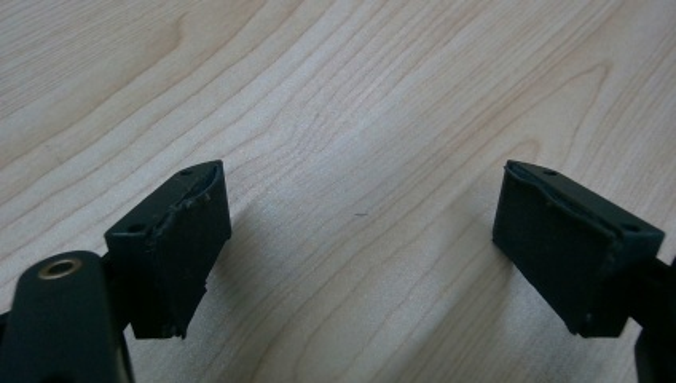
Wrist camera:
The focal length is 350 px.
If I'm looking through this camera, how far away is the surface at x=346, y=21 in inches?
Depth: 5.4 inches.
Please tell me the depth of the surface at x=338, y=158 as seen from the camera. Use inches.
Its depth is about 4.4 inches.
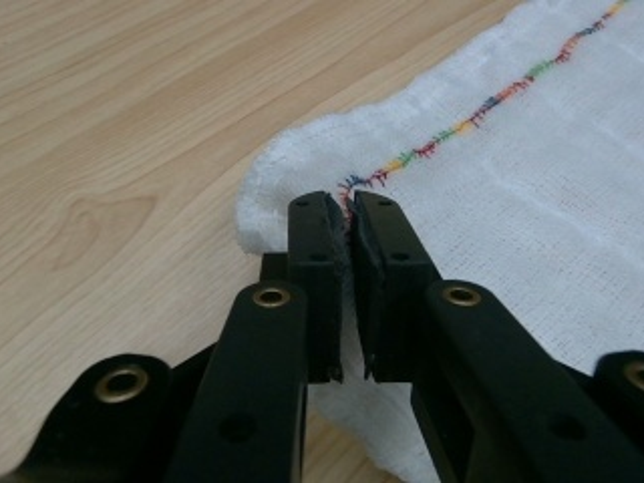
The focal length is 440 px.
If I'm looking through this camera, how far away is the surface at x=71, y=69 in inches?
Depth: 6.8 inches.
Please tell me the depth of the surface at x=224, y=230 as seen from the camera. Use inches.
Its depth is about 5.7 inches.
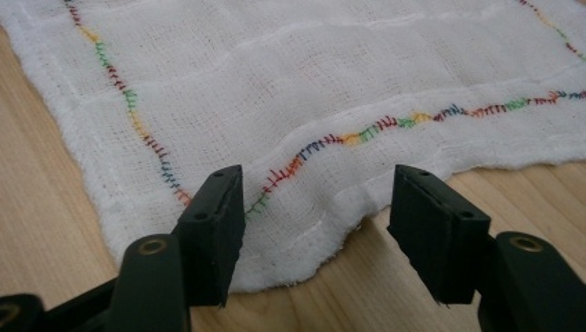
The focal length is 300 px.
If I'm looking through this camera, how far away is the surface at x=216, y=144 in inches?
Depth: 4.7 inches.
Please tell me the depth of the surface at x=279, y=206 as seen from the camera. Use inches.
Its depth is about 4.5 inches.
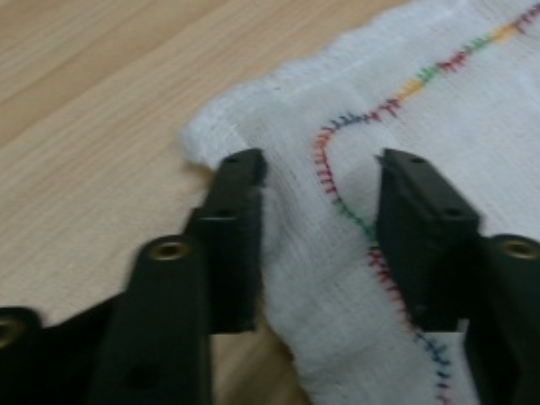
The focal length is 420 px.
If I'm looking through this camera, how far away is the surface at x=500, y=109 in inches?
Depth: 4.4 inches.
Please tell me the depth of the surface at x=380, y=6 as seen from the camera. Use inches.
Its depth is about 5.5 inches.
